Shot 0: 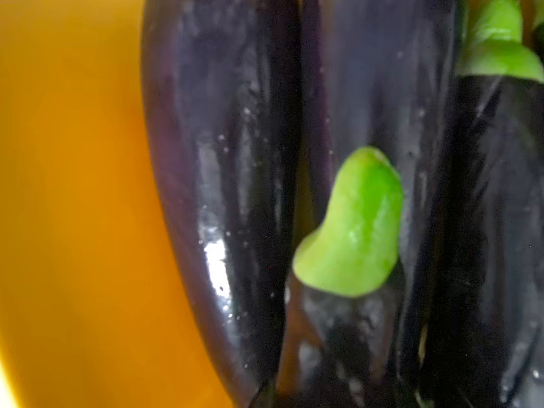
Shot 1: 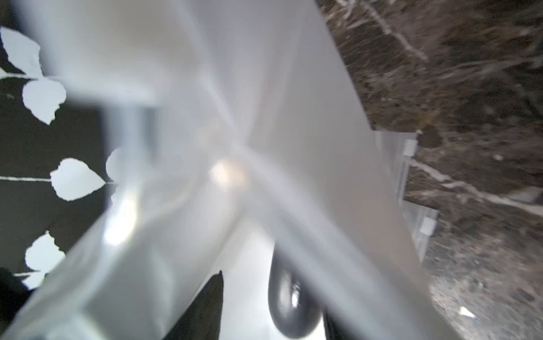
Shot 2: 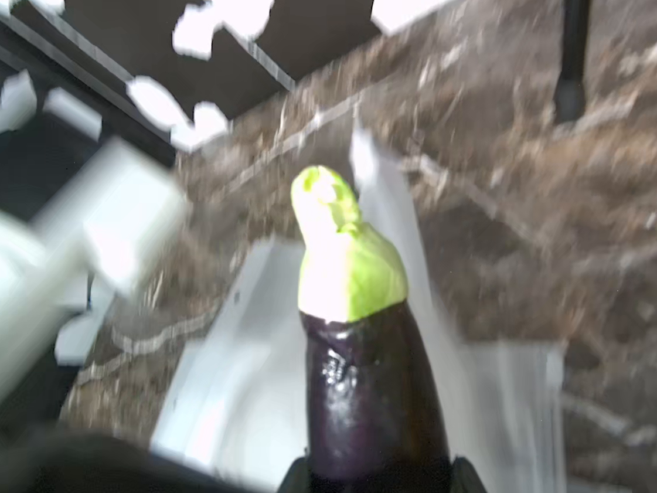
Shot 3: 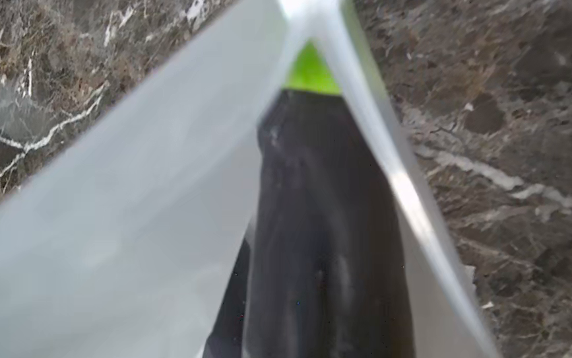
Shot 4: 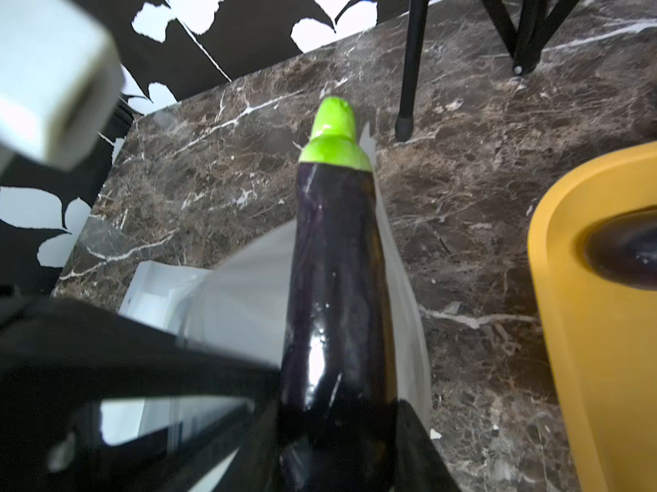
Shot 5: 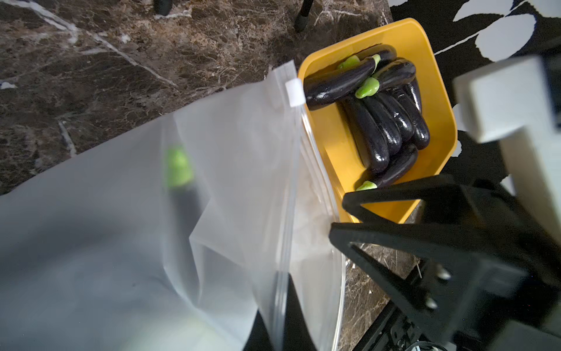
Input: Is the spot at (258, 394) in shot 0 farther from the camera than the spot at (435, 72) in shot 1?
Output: no
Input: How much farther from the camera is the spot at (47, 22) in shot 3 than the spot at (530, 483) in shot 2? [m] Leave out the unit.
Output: 0.323
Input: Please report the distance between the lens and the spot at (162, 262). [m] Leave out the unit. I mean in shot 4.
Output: 0.385
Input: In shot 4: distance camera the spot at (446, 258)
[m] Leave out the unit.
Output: 0.226
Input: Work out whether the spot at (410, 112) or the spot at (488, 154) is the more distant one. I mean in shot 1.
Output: spot at (410, 112)
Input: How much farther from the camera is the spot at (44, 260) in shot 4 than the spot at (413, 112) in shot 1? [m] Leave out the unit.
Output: 0.361
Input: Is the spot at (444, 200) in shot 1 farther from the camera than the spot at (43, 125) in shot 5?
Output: no
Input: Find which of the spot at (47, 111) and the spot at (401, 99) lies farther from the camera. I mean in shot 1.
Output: spot at (47, 111)
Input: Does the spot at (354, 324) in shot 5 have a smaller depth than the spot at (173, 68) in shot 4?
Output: yes
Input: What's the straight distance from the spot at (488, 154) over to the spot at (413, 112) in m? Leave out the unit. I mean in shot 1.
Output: 0.053
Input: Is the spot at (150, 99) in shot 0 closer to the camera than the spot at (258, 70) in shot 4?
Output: yes
